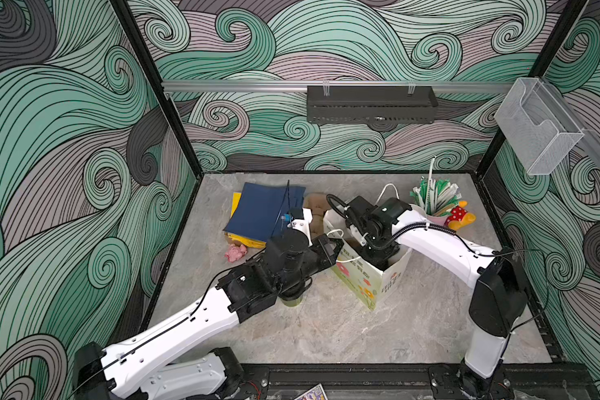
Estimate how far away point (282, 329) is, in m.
0.840
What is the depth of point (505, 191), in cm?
111.6
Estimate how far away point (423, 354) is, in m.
0.796
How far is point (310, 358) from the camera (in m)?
0.790
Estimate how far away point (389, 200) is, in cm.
63.6
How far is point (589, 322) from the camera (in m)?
0.772
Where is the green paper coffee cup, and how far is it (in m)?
(297, 301), 0.846 m
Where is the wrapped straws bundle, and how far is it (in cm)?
(435, 196), 93.7 cm
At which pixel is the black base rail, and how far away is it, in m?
(531, 381), 0.766 m
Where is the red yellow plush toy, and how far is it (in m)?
(459, 217), 1.022 m
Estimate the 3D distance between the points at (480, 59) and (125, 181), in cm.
111.4
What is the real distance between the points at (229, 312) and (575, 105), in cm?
99.5
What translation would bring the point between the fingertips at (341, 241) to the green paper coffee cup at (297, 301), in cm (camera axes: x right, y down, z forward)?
-11.7, 19.4, 14.8
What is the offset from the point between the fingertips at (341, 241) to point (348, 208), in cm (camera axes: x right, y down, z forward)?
1.5, -7.9, -1.3
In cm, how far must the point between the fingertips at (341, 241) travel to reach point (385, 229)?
13.2
